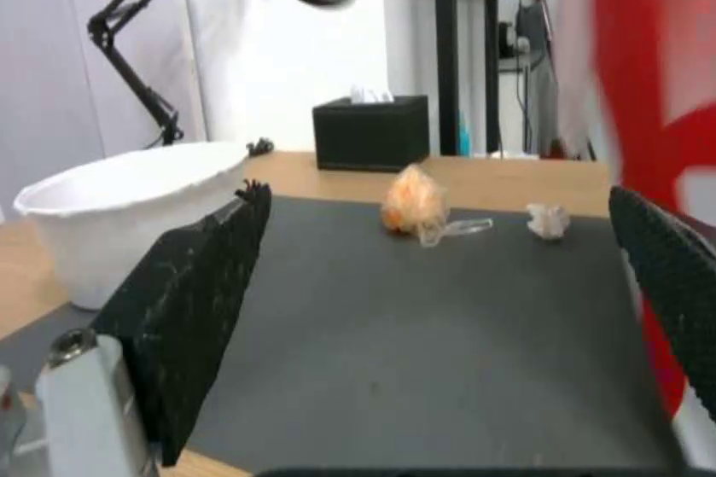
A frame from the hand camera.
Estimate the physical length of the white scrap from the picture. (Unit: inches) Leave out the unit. 1.8
